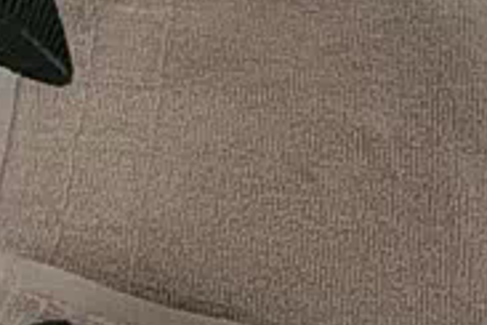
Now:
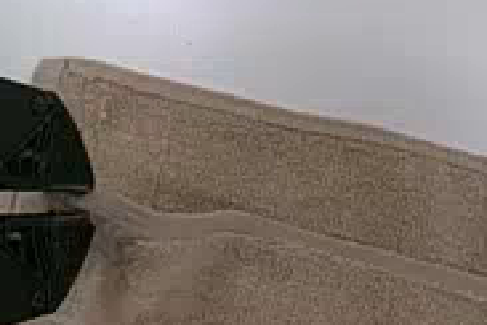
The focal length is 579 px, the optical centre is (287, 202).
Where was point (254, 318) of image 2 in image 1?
[280, 142]
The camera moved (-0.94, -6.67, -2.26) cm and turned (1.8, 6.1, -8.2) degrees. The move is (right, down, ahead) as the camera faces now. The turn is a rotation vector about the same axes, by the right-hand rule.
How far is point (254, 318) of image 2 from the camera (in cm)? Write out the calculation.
In image 1: (280, 142)
Lens distortion: small
With the camera's turn undone = (280, 142) rotated by (-1.8, -6.1, 8.2) degrees = (226, 155)
Parallax in y = 155 − 318 = -163 px
Pixels from centre = 155 − 202 = -47 px
Depth = (focal length × move down − pixels from centre × move ahead) ÷ parallax = (579 × (-6.67) − (-47) × (-2.26)) ÷ (-163) = (-3861.93 − 106.22) ÷ (-163) = -3968.15 ÷ (-163) = 24.3 cm
